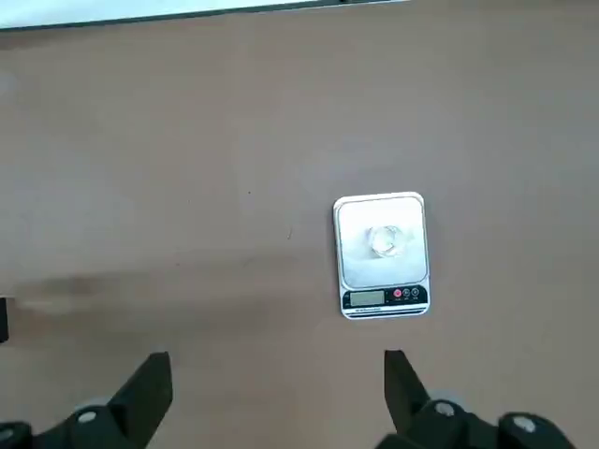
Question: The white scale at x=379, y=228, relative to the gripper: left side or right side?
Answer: Right.

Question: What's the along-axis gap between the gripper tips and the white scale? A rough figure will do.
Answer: 43 cm.

